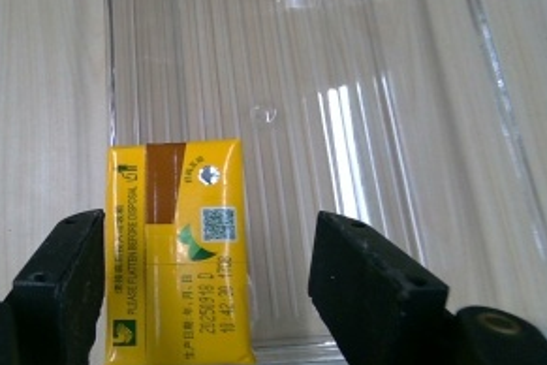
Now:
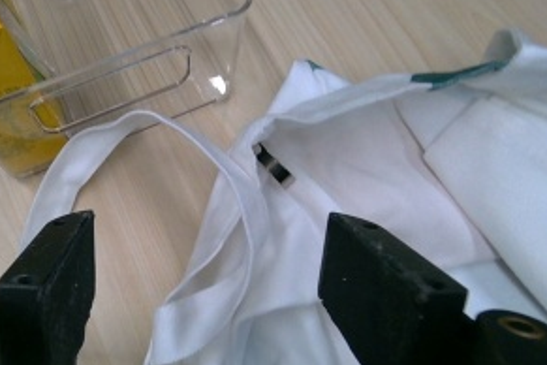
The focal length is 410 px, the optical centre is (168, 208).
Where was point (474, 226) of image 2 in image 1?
out of view
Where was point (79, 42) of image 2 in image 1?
[261, 182]
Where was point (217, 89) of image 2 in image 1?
hidden
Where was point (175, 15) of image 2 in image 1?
[384, 186]
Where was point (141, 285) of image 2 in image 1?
out of view
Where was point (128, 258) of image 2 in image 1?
out of view
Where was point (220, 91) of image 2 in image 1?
hidden
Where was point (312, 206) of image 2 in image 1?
out of view
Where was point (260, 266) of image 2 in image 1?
out of view
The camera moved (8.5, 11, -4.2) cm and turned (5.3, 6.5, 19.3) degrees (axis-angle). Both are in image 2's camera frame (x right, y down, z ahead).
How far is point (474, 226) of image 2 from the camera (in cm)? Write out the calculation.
In image 1: out of view, so can't triangulate
Depth by eye ≈ 21.7 cm
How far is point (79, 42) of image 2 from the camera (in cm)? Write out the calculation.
In image 1: (261, 182)
Lens distortion: small
With the camera's turn undone = (261, 182) rotated by (-5.3, -6.5, -19.3) degrees = (206, 198)
Shift in y = 198 − 42 = 156 px
Pixels from centre = 198 − 208 = -10 px
Depth = (focal length × move down − pixels from centre × move ahead) / shift = (410 × 11 − (-10) × (-4.2)) / 156 = (4510 − 42) / 156 = 4468 / 156 = 28.6 cm
